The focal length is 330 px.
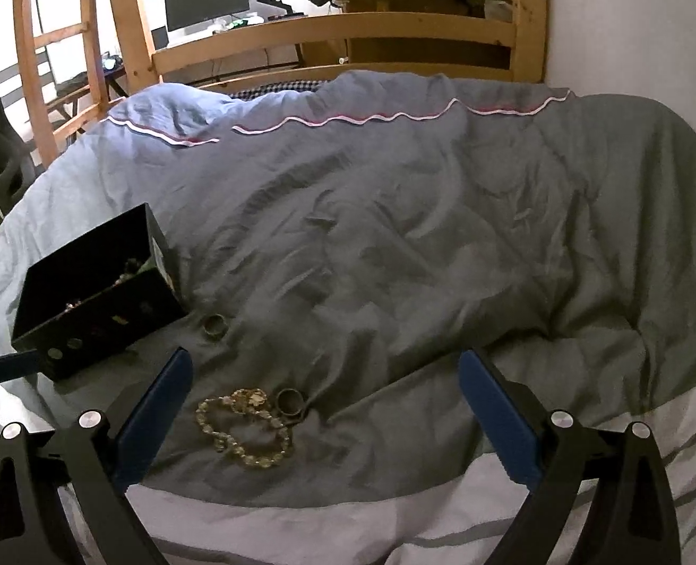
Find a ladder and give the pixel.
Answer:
(60, 34)

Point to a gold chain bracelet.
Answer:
(245,427)

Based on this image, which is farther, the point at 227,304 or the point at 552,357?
the point at 227,304

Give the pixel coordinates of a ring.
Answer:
(289, 401)

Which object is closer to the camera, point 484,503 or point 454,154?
point 484,503

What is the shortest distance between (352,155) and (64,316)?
37.6 cm

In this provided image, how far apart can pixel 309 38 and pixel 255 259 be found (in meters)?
0.681

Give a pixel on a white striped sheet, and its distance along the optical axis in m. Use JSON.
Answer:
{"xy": [380, 539], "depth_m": 0.143}

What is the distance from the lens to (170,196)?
38.3cm

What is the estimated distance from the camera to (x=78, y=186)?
384mm

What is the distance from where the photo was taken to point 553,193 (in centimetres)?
29.8

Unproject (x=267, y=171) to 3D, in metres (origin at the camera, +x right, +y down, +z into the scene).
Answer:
(-0.100, -0.140, 0.389)

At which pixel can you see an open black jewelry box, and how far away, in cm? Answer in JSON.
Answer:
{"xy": [114, 310], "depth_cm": 21.9}

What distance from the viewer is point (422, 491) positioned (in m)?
0.159

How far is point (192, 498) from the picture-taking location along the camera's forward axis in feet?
0.538

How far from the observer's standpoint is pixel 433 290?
0.805 ft

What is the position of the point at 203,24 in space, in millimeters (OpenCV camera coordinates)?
(-816, -1481, 1313)

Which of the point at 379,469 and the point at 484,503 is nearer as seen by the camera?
the point at 484,503

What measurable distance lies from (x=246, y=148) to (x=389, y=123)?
0.221 metres

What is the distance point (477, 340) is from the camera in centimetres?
22.4

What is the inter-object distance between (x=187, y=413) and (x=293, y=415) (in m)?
0.080

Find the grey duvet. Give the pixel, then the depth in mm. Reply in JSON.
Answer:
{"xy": [433, 247], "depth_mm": 268}

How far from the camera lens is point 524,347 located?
0.722 feet
